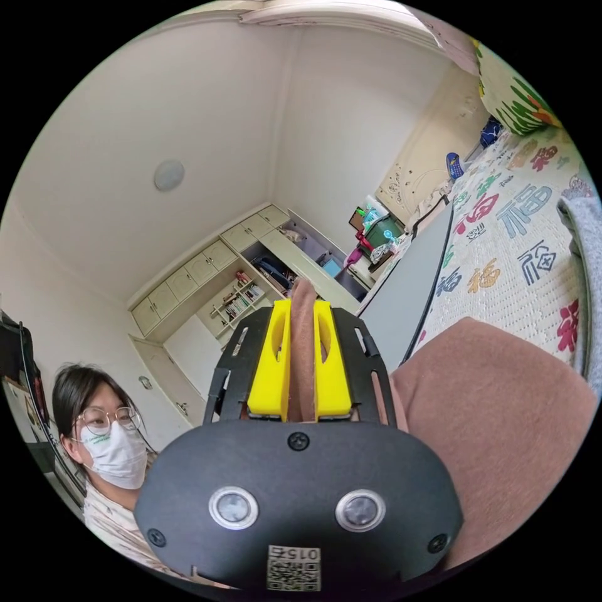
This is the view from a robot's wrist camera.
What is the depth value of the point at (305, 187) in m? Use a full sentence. The distance from the camera to the point at (305, 187) is 3.59 metres.
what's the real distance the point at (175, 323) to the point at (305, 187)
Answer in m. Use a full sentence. The 3D distance between the point at (175, 323) and the point at (305, 187) comes to 4.50 metres.
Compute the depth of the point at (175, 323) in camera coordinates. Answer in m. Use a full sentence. Relative to the camera, the point at (175, 323) sits at a depth of 3.76 metres.
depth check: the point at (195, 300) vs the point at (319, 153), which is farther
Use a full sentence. Of the point at (195, 300) and the point at (319, 153), the more remote from the camera is the point at (195, 300).
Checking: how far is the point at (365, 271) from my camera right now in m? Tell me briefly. The camera depth at the point at (365, 271) is 3.31 metres.
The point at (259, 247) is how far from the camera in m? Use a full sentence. From the lens, the point at (259, 247) is about 4.41 metres away.
